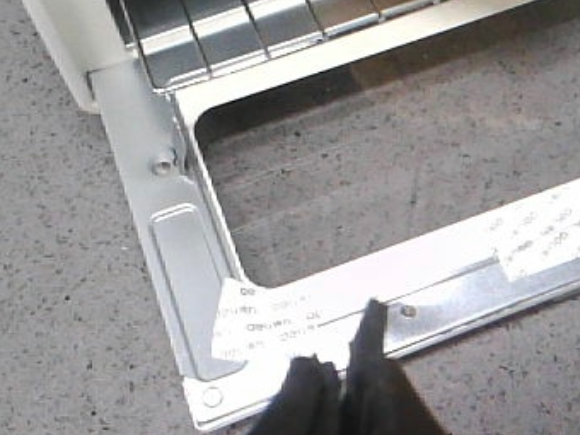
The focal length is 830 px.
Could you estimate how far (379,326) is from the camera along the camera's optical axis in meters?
0.14

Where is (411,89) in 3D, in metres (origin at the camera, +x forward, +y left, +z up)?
(0.391, -0.057, 0.060)

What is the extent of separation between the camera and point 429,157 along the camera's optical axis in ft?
1.22

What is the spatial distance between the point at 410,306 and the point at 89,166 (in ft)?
0.56

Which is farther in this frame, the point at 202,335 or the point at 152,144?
the point at 152,144

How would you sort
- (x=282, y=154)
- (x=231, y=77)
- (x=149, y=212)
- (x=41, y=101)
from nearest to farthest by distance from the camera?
(x=149, y=212)
(x=231, y=77)
(x=282, y=154)
(x=41, y=101)

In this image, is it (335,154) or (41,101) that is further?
(41,101)

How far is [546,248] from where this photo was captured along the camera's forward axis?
30.3cm

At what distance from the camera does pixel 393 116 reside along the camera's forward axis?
38.4cm

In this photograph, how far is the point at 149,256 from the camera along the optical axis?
32.0cm

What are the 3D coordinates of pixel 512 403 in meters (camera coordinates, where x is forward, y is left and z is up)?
(0.312, -0.084, -0.071)

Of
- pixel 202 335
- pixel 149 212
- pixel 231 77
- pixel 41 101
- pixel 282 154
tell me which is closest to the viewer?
pixel 202 335

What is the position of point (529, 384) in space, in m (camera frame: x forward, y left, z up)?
(0.315, -0.092, -0.064)

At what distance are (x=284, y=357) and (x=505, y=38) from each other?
0.661 feet

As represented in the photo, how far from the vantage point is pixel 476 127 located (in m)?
0.38

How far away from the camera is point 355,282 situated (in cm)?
30.7

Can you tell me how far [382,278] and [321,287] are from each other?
2.3 cm

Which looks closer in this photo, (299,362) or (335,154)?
(299,362)

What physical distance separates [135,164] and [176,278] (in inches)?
2.11

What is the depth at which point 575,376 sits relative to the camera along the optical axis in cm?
31.4

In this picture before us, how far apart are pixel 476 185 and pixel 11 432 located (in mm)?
213

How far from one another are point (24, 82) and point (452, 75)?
20.6 centimetres

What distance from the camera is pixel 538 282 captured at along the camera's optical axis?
0.30m
